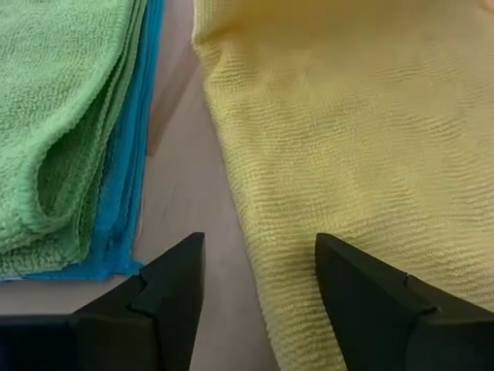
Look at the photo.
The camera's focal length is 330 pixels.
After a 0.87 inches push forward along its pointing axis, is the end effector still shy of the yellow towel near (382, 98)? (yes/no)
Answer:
yes
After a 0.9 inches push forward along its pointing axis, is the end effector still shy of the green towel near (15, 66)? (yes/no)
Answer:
yes
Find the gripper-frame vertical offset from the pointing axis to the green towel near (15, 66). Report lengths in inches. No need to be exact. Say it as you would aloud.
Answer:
two inches up
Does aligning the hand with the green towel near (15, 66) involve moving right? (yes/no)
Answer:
no
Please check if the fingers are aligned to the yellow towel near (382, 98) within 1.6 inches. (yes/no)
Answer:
no
